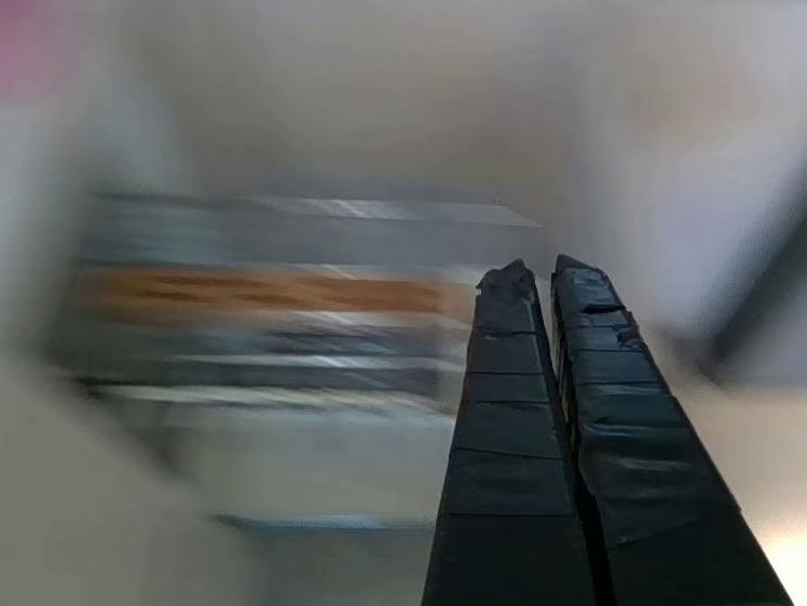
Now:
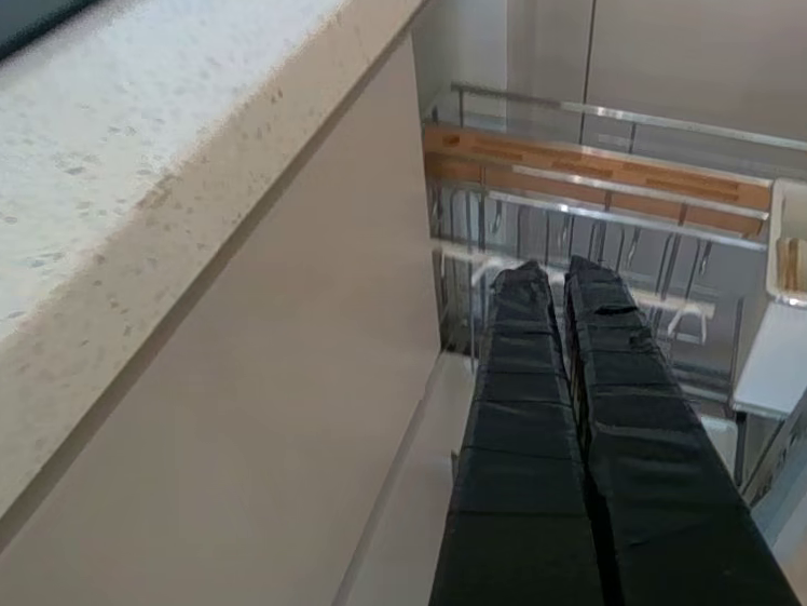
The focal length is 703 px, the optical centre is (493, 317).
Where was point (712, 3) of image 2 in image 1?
[376, 84]
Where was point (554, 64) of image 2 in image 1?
[232, 150]
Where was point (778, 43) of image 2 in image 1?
[452, 109]
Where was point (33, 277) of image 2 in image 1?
out of view
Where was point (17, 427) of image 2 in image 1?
out of view
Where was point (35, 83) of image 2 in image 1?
out of view
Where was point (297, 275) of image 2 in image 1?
out of view
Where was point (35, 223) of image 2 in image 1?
out of view
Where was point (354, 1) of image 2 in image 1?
out of view
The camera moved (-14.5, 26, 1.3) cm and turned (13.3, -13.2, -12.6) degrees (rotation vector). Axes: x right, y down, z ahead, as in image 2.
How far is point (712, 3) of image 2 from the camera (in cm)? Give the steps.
Same point in image 1: (376, 84)
Lens distortion: small
With the camera's turn undone = (376, 84) rotated by (-13.3, 13.2, 12.6) degrees = (574, 254)
Shift in y = 254 - 3 = 251 px
Pixels from centre = 254 - 317 = -63 px
Depth = (focal length · move down - pixels from centre · move ahead) / shift = (703 · 26 - (-63) · 1.3) / 251 = (18278 - (-81.9)) / 251 = 18359.9 / 251 = 73.1 cm
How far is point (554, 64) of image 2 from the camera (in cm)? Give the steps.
Same point in image 1: (232, 150)
Lens distortion: small
With the camera's turn undone = (232, 150) rotated by (-13.3, 13.2, 12.6) degrees = (431, 288)
Shift in y = 288 - 64 = 224 px
Pixels from centre = 288 - 317 = -29 px
Depth = (focal length · move down - pixels from centre · move ahead) / shift = (703 · 26 - (-29) · 1.3) / 224 = (18278 - (-37.7)) / 224 = 18315.7 / 224 = 81.8 cm
